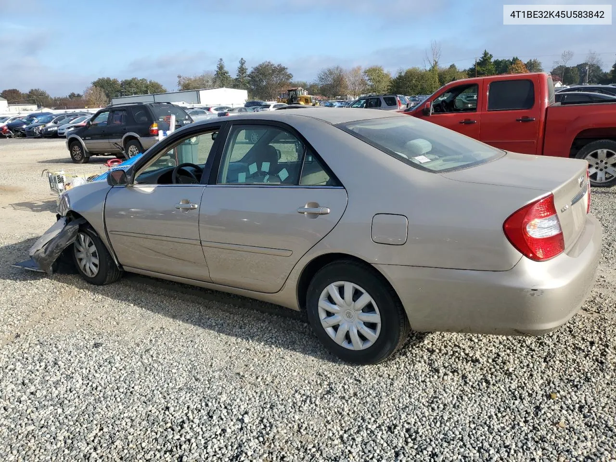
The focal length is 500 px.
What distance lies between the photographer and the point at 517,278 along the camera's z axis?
260 cm

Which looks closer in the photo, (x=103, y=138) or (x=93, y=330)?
(x=93, y=330)

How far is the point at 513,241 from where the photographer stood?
8.50 ft

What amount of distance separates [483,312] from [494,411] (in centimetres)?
55

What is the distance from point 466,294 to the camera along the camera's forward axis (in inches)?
108

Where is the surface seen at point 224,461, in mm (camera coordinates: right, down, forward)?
(-415, 1146, 2479)

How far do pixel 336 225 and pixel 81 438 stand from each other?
6.11ft

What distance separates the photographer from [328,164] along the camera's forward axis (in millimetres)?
3232

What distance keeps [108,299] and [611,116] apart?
7451 mm

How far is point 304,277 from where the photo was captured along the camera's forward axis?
341cm

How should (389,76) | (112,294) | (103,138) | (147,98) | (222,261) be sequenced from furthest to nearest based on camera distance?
(389,76), (147,98), (103,138), (112,294), (222,261)

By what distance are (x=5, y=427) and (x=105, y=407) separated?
0.54m

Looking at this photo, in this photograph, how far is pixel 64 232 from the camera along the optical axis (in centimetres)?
476

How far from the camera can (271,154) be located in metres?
3.67

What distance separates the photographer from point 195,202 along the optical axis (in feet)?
12.6

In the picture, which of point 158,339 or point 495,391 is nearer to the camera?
point 495,391

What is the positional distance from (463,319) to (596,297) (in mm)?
1889

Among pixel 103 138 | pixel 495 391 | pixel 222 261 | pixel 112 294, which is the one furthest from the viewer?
pixel 103 138

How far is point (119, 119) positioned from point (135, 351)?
1344 cm

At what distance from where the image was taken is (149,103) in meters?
15.3

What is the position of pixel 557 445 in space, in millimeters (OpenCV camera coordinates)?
(1226, 1055, 2455)

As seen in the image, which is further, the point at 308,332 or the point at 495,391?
the point at 308,332

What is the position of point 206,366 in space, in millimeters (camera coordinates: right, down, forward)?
(-685, 915, 3371)
